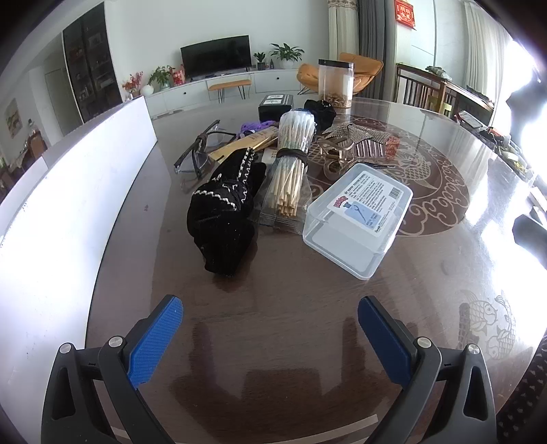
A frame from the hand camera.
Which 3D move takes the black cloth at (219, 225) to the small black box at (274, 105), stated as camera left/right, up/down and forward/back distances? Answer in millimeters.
42 millimeters to the right, 216 millimeters up and 175 millimeters forward
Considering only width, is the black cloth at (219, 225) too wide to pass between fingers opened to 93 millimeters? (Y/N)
N
